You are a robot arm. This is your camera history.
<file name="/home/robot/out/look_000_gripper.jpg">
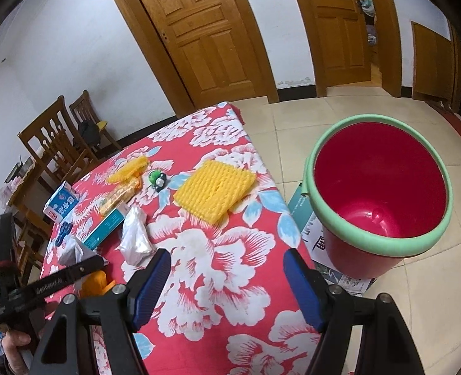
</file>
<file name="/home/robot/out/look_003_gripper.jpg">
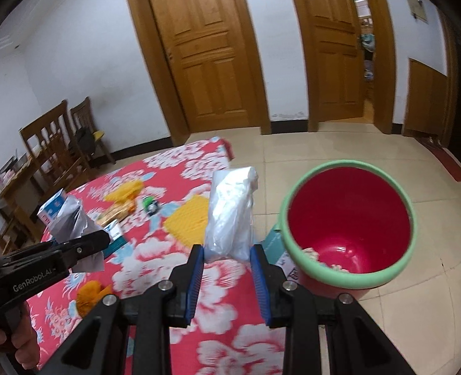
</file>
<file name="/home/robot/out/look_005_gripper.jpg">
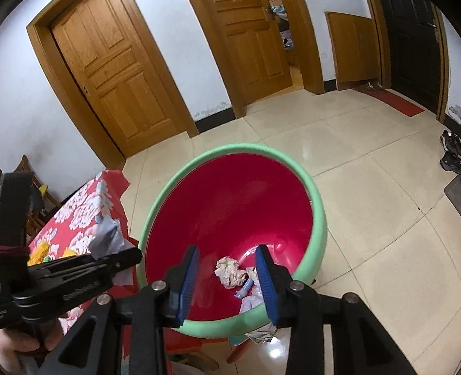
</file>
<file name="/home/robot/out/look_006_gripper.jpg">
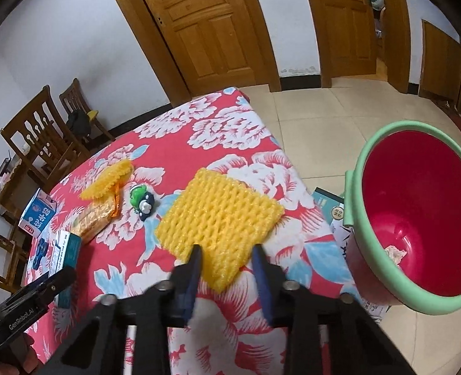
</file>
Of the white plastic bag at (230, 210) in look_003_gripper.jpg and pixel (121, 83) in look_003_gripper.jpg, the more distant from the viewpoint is pixel (121, 83) in look_003_gripper.jpg.
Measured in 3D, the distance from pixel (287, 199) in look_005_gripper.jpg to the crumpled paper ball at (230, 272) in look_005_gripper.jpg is 19.8 cm.
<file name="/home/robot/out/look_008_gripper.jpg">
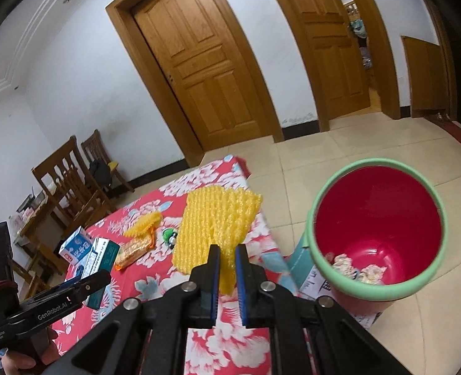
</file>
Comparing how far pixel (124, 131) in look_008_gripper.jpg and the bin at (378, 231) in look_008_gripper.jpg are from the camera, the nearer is the bin at (378, 231) in look_008_gripper.jpg.
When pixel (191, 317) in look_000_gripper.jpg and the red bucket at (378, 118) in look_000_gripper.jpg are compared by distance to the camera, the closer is pixel (191, 317) in look_000_gripper.jpg.
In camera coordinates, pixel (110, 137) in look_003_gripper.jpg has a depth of 188.6 cm.
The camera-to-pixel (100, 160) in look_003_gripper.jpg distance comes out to 204.5 cm.
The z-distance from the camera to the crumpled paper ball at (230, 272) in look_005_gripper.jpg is 37.0 cm.
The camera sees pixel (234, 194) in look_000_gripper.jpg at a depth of 20.3 cm.
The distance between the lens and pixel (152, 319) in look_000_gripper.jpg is 14.6 cm.
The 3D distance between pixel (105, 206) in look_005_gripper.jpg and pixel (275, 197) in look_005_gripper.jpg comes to 32.1 cm.
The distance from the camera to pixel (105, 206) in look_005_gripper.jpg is 31.7 cm.
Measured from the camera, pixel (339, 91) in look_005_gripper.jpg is 159.8 cm away.
